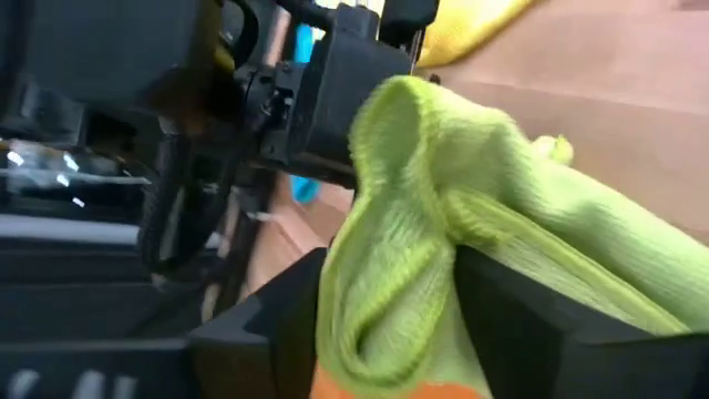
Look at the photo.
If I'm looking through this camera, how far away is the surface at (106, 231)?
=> 294.3cm
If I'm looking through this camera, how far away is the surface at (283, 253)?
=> 46.8cm
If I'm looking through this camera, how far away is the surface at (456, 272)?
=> 10.3cm
